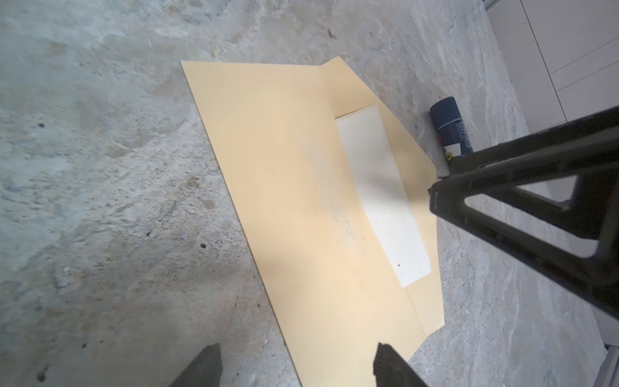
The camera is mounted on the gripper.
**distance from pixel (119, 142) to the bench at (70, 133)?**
1.7 cm

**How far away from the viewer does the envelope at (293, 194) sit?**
16.0 cm

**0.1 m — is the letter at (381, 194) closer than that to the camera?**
No

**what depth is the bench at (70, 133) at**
10.5 cm

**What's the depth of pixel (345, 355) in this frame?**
14.7 cm

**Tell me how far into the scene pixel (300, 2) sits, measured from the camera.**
22.4 cm

